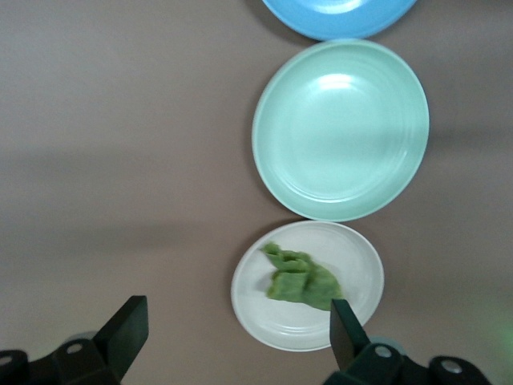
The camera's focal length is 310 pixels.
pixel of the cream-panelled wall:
cream-panelled wall not found
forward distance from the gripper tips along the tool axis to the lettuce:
218 millimetres
